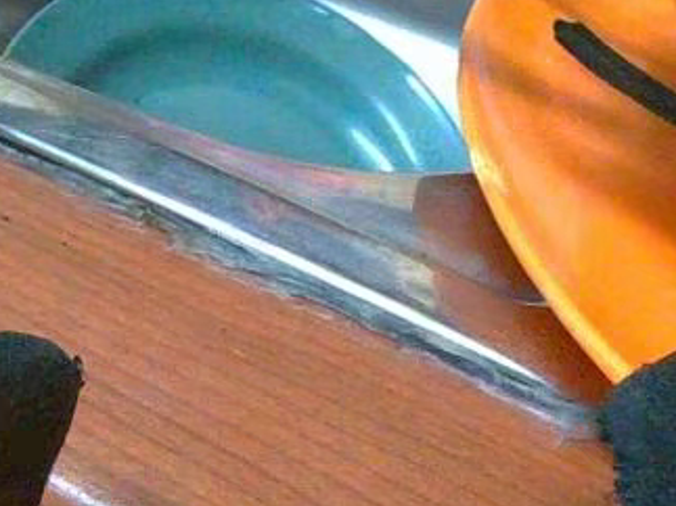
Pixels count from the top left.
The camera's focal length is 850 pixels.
Input: Can you tell me whether the spot at (174, 473) or the spot at (365, 231) is closer to the camera?
Output: The spot at (174, 473)
Input: Does the spot at (141, 479) or the spot at (216, 36) sit farther from the camera?
Output: The spot at (216, 36)
Input: In this picture, how far from the camera is the spot at (151, 272)?
Output: 0.169 meters
Input: I want to know how far the spot at (128, 49) is from the camera.
Output: 0.406 meters
Input: How far do you reckon the spot at (128, 49) is from the spot at (346, 329)?
Output: 0.285 meters
Input: Report the depth value at the spot at (346, 329).
Output: 0.166 meters
Input: Distance between the spot at (174, 473) and the spot at (365, 231) please
Output: 0.072 meters
